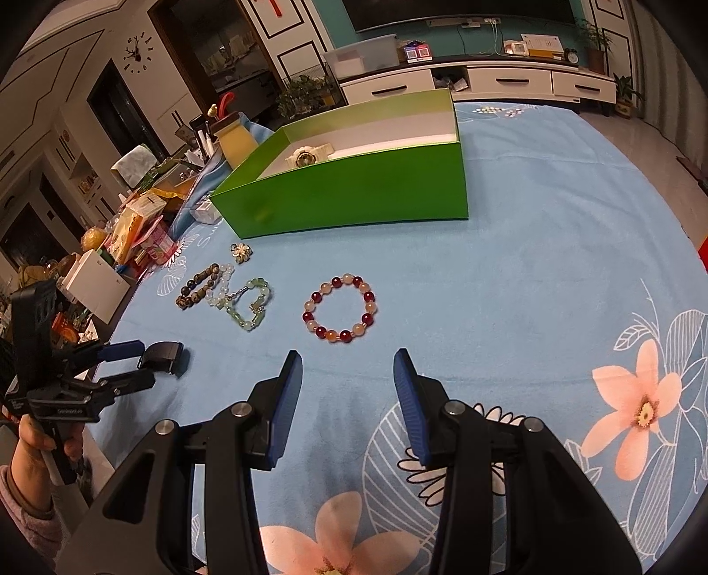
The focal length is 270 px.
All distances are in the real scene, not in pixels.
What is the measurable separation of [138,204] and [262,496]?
1.535 feet

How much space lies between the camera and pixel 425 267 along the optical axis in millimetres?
202

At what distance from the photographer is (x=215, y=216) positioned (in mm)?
401

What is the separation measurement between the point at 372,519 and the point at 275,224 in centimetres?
28.4

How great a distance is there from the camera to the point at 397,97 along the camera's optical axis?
0.306 metres

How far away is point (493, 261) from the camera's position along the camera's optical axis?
7.20 inches

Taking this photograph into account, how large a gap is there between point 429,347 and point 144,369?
0.737ft

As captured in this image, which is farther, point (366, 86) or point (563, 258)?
point (366, 86)

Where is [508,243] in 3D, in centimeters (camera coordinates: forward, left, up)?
(18.7, -12.5, 3.5)

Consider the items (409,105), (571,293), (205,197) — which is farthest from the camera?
(205,197)

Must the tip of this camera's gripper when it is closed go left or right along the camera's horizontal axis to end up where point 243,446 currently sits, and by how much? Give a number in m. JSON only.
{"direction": "left", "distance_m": 0.031}

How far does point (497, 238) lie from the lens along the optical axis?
0.193m

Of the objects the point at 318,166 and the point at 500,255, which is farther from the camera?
the point at 318,166

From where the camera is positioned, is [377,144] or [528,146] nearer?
[528,146]

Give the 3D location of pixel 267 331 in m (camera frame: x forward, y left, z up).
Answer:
(0.216, 0.068, -0.036)

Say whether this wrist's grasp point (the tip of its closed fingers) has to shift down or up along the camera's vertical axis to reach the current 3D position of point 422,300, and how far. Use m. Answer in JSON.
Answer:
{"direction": "up", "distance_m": 0.028}

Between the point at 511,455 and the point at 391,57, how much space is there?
192.3 cm

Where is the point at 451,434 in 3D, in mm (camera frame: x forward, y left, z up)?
(69, -31, -44)

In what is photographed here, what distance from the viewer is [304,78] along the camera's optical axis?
151.6 cm

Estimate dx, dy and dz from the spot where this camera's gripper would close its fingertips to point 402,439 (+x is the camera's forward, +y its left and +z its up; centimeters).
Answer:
(0.3, -2.8, -4.8)

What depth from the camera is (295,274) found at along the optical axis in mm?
247

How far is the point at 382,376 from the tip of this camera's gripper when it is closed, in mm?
41

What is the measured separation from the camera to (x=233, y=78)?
284.6cm

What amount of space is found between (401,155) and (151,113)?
11.037 ft

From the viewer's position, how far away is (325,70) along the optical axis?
1.563 m

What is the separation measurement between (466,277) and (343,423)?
0.423 ft

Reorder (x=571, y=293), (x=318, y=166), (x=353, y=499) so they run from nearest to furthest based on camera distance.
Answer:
(x=353, y=499) < (x=571, y=293) < (x=318, y=166)
